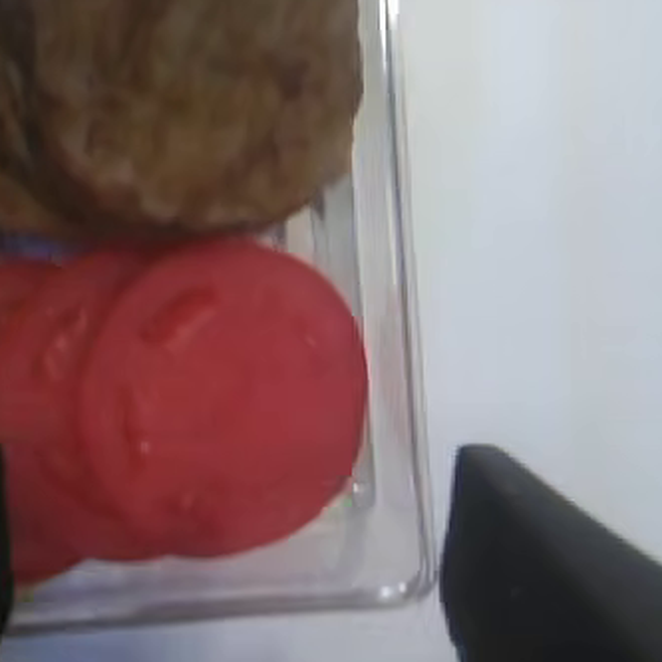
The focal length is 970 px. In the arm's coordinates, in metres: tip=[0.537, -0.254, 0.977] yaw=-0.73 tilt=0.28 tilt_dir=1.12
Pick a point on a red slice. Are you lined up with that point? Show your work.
Red slice: pixel (221, 388)
Where the gripper would land: (264, 364)
Gap right in the picture ≈ -0.010 m
Gap up in the picture ≈ -0.007 m
Picture right, in the arm's axes = (cos(yaw), sin(yaw)) = (cos(-0.73), sin(-0.73)) = (0.745, -0.667)
Picture up, in the arm's axes = (-sin(yaw), cos(yaw)) = (0.667, 0.745)
Move = gap right · picture right + gap up · picture up = -0.010 · (0.745, -0.667) + (-0.007) · (0.667, 0.745) = (-0.012, 0.001) m
Target = tip + move = (0.537, -0.254) + (-0.012, 0.001) = (0.525, -0.253) m
Length of the move = √((-0.012)² + 0.001²) = 0.012 m
Lined up (within 0.02 m)? 0.012 < 0.02, so yes
